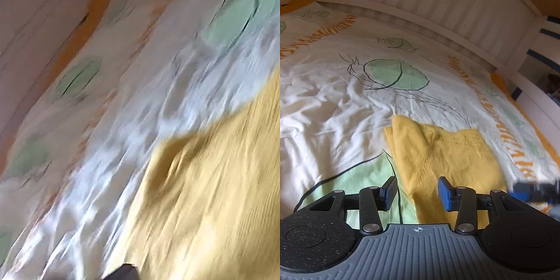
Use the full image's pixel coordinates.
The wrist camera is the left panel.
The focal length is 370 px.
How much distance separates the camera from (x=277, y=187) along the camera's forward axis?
0.520 feet

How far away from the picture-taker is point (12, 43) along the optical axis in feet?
4.051

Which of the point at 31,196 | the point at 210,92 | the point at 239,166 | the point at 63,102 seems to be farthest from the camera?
the point at 63,102

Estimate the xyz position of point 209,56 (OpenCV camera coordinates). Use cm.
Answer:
(9.2, -11.6, 50.6)

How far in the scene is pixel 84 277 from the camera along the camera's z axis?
409mm

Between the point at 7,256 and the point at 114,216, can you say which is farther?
the point at 7,256

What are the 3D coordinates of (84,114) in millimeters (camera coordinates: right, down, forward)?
(-135, -60, 889)

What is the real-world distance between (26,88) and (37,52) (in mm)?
137

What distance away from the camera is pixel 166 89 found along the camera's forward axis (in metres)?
0.566

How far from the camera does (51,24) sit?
1316 millimetres

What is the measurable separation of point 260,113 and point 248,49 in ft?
0.795

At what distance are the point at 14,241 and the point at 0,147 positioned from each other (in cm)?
46.2

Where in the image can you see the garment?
(253,206)

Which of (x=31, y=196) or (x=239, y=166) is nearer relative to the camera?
(x=239, y=166)

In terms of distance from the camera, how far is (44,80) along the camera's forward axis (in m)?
1.242

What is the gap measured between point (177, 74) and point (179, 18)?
267 millimetres

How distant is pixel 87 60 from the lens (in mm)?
1027

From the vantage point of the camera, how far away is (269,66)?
0.341 m
